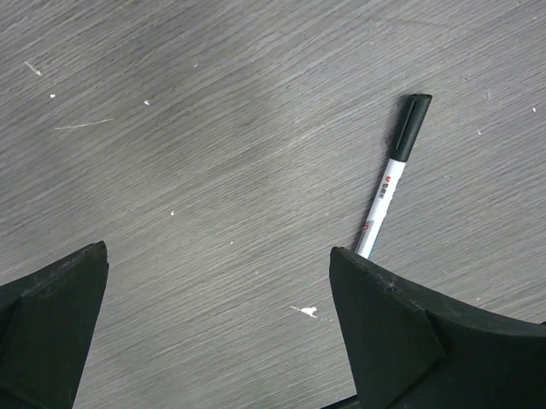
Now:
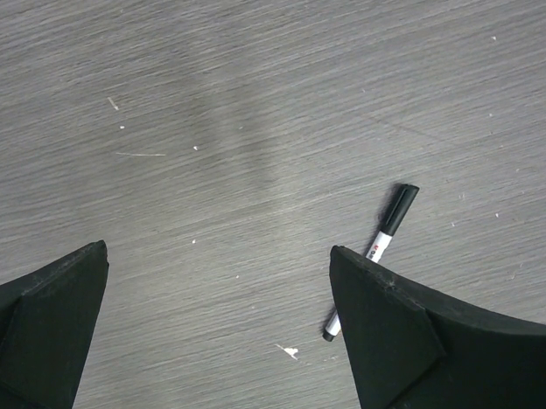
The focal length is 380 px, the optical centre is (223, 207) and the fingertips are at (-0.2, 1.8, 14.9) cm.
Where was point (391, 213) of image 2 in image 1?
[400, 135]
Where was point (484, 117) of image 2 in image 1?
out of view
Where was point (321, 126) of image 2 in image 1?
[296, 41]
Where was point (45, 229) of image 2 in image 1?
[1, 233]
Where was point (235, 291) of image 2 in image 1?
[233, 259]
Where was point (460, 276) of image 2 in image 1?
[495, 192]
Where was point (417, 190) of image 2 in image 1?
[430, 99]
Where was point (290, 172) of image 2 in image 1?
[268, 109]
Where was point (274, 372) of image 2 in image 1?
[295, 335]
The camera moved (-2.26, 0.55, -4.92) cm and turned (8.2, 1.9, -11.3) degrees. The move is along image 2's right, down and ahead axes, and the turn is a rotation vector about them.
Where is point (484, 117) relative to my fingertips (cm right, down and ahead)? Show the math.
In image 1: out of view, so can't triangulate
Estimated depth ≈ 27.6 cm
Right of the camera ≈ 19.2 cm
Down from the camera ≈ -6.7 cm
Offset = (right, down, depth) - fingertips = (19.2, -6.7, 27.6) - (-0.2, 1.8, 14.9) = (19.4, -8.5, 12.7) cm
Between the fingers? no
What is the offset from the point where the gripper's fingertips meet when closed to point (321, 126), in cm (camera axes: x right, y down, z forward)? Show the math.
In image 1: (296, 41)
Lens distortion: small
Corrected for the turn = (296, 41) rotated by (-8.2, -1.9, 11.3) degrees = (304, 118)
Disparity in x = 304 - 321 = -17 px
Pixels from centre = 304 - 223 = 81 px
Depth = (focal length · move right - pixels from centre · move ahead) / disparity = (380 · (-2.26) - 81 · (-4.92)) / (-17) = (-858.8 - (-398.52)) / (-17) = -460.28 / (-17) = 27.1 cm
Right of the camera = (x - centre x) · depth / focal length = (321 - 223) · 27.1 / 380 = 7.0 cm
Down from the camera = (y - centre y) · depth / focal length = (126 - 207) · 27.1 / 380 = -5.8 cm
Offset = (right, down, depth) - fingertips = (7.0, -5.8, 27.1) - (-0.2, 1.8, 14.9) = (7.2, -7.6, 12.2) cm
Between the fingers? no
